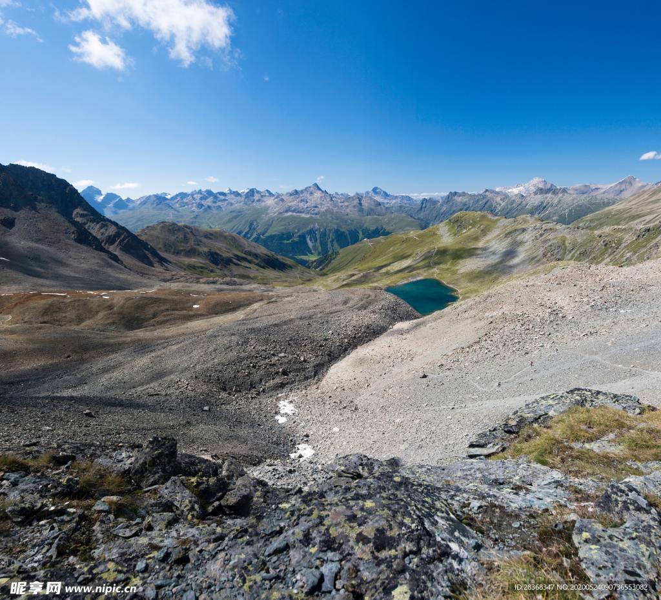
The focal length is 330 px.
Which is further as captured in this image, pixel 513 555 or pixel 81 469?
pixel 81 469

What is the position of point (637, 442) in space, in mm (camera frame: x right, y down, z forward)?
(11928, 5556, 12766)

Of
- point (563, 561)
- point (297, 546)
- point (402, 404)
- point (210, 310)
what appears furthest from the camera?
point (210, 310)

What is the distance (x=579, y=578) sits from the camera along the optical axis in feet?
21.8

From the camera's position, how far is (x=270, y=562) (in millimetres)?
8188

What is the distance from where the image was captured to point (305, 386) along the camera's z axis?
123 feet

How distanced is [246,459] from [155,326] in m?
49.8

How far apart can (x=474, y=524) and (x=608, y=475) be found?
5.92 metres

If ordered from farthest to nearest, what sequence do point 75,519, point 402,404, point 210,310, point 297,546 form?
point 210,310 → point 402,404 → point 75,519 → point 297,546

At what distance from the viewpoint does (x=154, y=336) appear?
49.5 meters

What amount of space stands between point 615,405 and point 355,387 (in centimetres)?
2181

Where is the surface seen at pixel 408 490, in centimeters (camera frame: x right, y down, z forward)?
(253, 614, 1061)

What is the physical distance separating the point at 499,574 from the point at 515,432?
502 inches

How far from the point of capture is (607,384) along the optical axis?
2178 centimetres

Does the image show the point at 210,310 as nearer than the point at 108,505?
No

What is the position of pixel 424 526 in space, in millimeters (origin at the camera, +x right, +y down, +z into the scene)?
(2430, 5854, 8500)

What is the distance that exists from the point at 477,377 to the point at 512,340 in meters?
6.83

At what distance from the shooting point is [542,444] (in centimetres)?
1453

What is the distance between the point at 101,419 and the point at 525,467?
86.8 ft

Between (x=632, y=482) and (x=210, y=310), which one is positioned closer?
(x=632, y=482)

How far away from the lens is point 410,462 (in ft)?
63.6

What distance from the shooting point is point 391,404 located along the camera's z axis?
28.9 meters

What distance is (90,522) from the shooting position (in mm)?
10227
